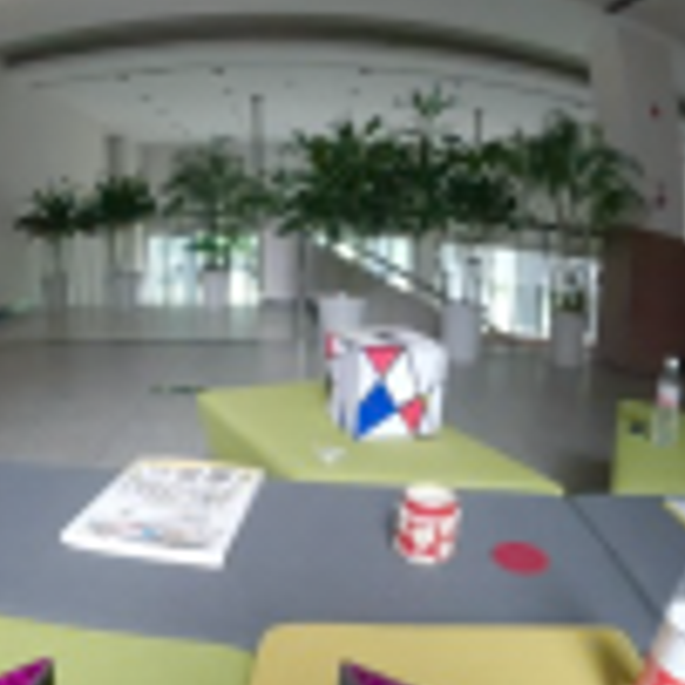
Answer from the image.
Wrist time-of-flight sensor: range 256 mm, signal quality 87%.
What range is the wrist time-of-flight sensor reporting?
The wrist time-of-flight sensor reports a range of 256 mm.

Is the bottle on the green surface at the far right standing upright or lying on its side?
standing upright

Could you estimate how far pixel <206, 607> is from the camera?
0.655 m

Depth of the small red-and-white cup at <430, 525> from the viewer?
0.786 m

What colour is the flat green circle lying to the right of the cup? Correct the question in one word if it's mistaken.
Red

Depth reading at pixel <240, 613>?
0.649 m

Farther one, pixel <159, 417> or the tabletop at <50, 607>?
Pixel <159, 417>

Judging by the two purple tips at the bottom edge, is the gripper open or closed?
It is open

